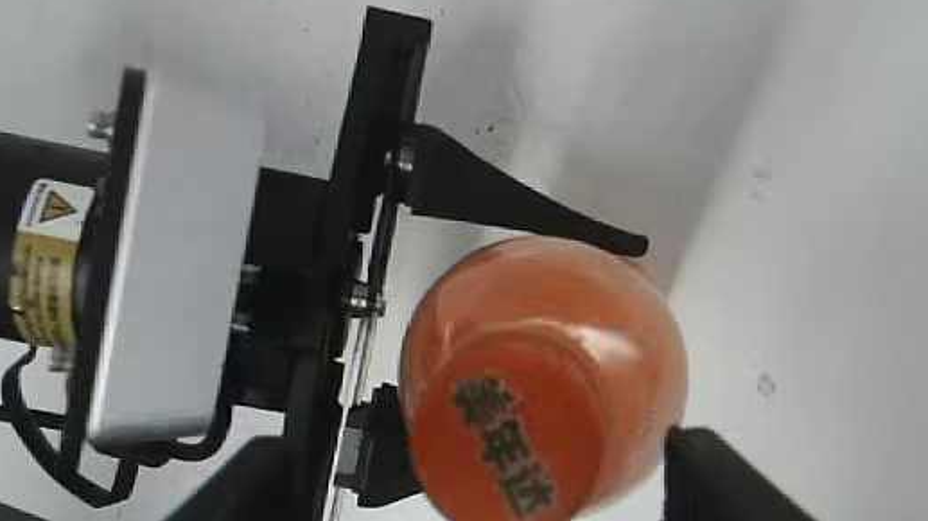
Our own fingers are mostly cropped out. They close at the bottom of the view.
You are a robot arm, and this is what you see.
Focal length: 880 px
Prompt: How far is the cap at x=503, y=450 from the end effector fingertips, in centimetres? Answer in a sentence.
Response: Right now, the cap at x=503, y=450 is 0.9 centimetres from the gripper tips.

